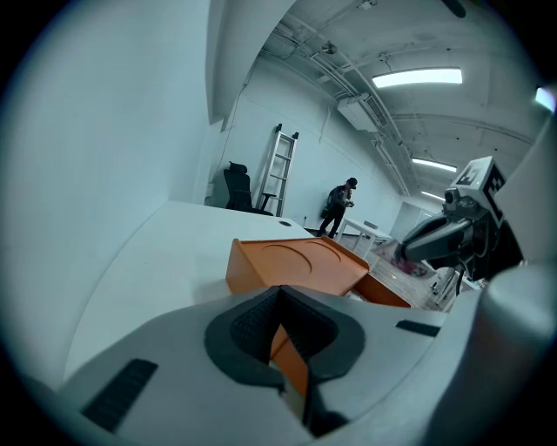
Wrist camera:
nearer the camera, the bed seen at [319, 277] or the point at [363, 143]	Bed not found
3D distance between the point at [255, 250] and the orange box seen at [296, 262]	0.07 metres
